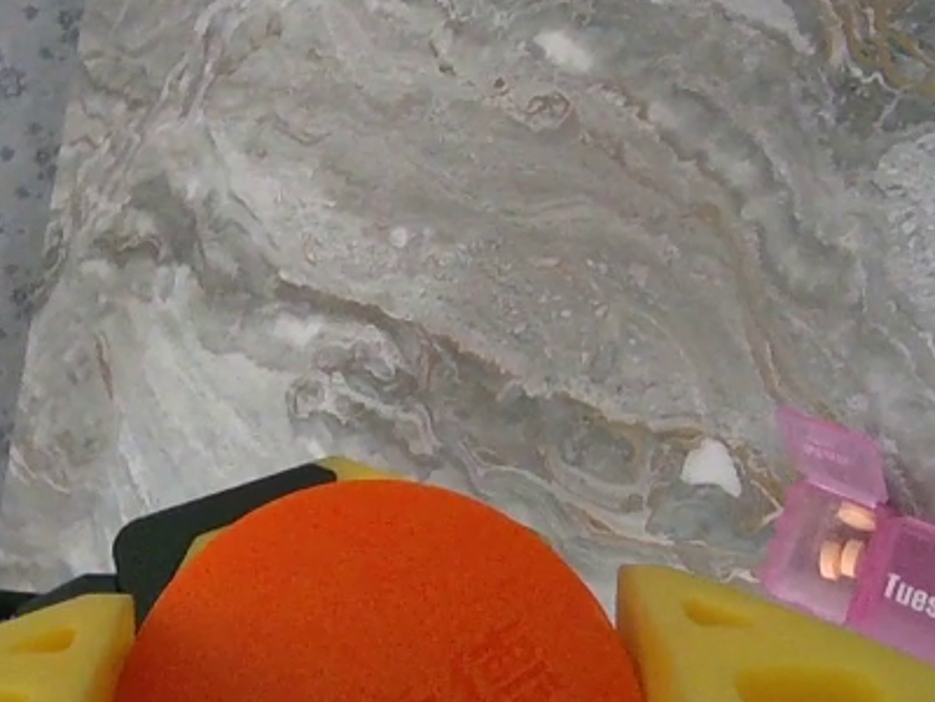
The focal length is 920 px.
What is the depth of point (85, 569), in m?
0.59
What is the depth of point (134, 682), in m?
0.07
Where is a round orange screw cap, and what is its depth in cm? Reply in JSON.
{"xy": [379, 668], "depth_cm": 7.3}
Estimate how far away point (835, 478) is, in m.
0.27
